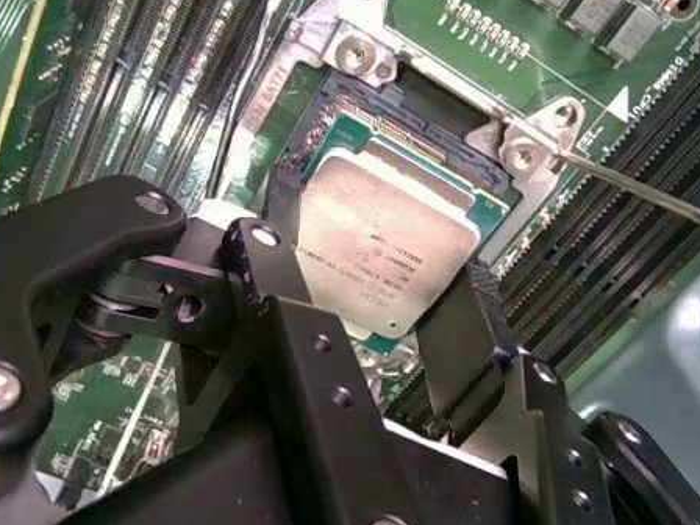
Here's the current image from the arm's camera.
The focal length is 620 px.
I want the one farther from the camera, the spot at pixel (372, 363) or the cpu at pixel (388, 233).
spot at pixel (372, 363)
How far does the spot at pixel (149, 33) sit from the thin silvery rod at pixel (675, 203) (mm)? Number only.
113
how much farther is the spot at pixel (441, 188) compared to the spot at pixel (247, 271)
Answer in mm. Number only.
44
